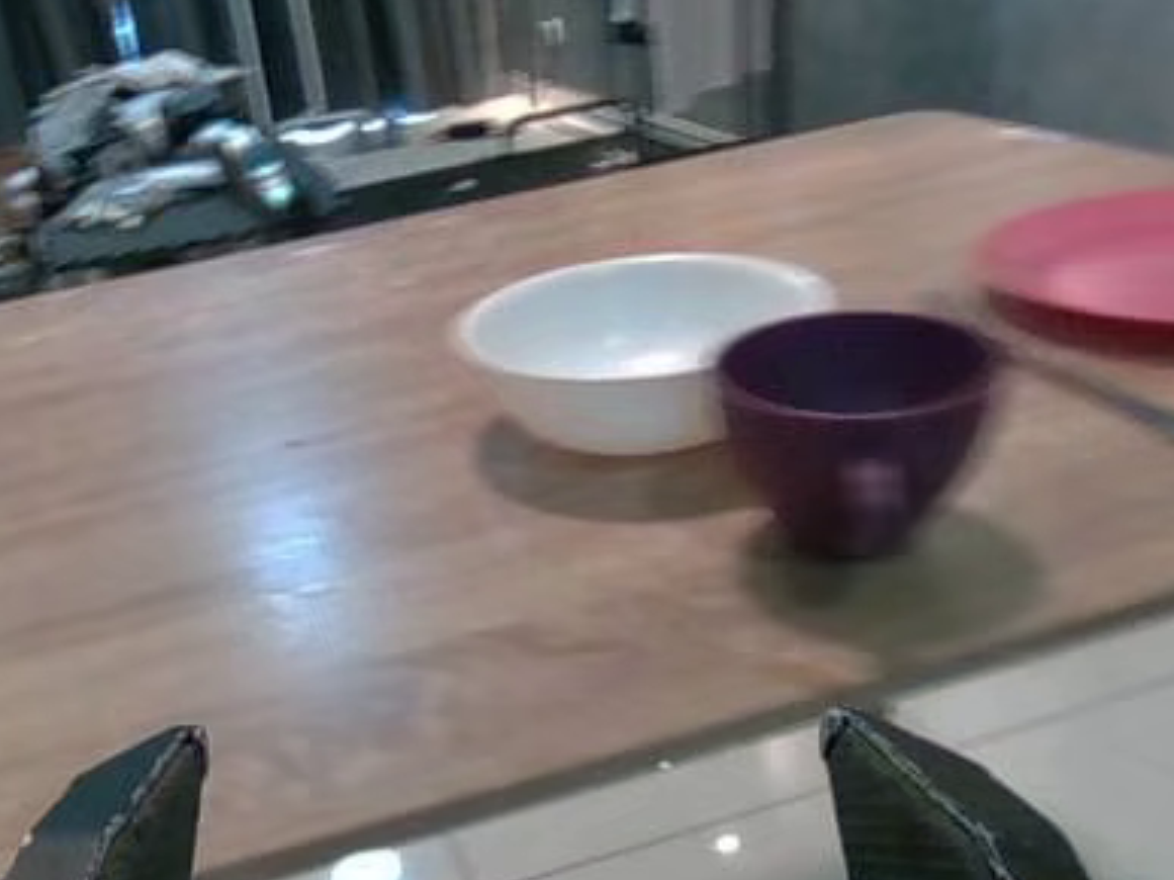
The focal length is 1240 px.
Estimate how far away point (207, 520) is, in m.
0.54
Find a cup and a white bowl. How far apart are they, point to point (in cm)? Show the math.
Cup: at (863, 420), depth: about 40.2 cm
White bowl: at (599, 353), depth: about 60.9 cm
Gap across the image: about 8.3 cm
Depth gap = 60.9 - 40.2 = 20.7 cm
Distance = sqrt(gap across the image^2 + depth gap^2) = sqrt(8.3^2 + 20.7^2) = 22.3 cm
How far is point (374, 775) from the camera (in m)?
0.38
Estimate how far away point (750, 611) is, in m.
0.42
